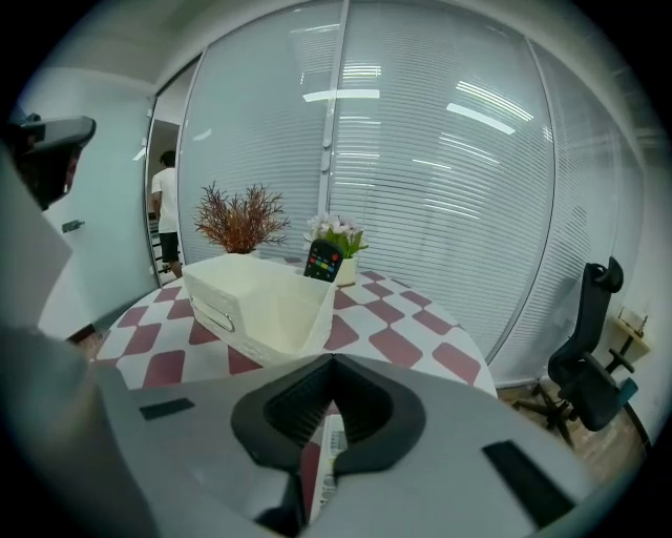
nearer of the surface at column 410, row 271 and the box: The box.
the surface at column 441, row 303 distance from viewpoint: 65.6 centimetres.
lens-to-black remote control distance: 20.7 centimetres.
more distant of the surface at column 295, row 192 / the surface at column 391, row 336: The surface at column 295, row 192.
